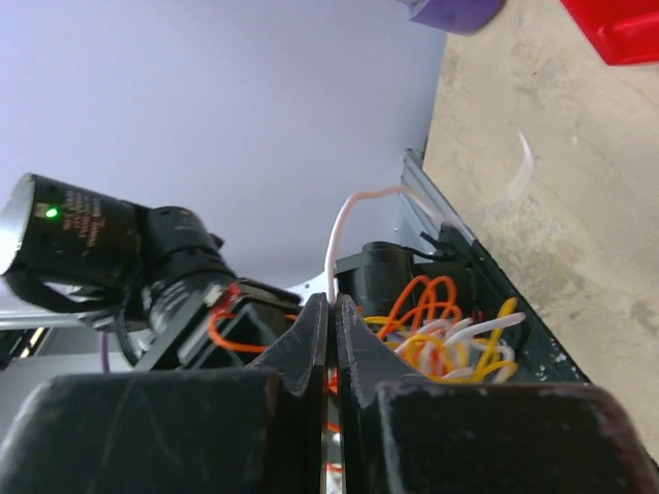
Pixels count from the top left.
Prompt: What distance is the spot at <533, 286> from the camera at? (Unit: m) A rough figure will do.
Response: 0.36 metres.

Prompt: How far from the camera would you say the spot at <474, 156> is? (Unit: m) A rough figure will do.
Response: 0.45 metres.

Prompt: what's the gap in depth from the spot at <123, 285> to the spot at <392, 152>
(Unit: m) A rough figure will do.
Response: 0.42 metres.

Prompt: So how far away from us is the spot at <93, 221> in this picture? (Unit: m) A rough figure will do.
Response: 0.22 metres.

